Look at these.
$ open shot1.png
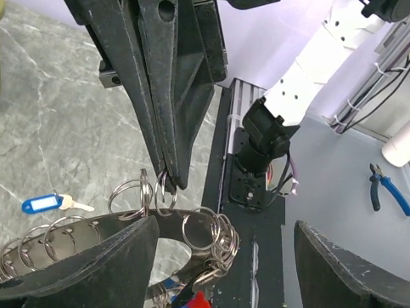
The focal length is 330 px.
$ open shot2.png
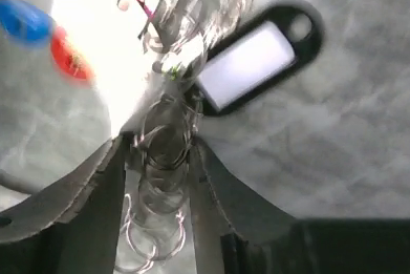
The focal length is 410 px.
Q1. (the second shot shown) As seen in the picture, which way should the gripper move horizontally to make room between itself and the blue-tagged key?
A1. right

